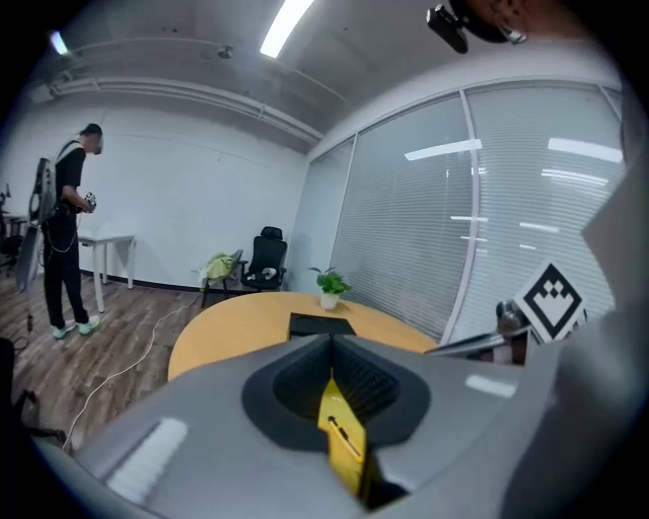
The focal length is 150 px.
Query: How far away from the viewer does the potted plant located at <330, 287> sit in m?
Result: 0.78
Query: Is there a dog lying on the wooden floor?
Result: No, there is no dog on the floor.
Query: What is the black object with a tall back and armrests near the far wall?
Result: It is an office chair.
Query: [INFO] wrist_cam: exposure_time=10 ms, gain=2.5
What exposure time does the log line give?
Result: 10 ms
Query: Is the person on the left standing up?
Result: Yes, they are standing.
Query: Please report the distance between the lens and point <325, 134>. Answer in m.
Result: 1.99
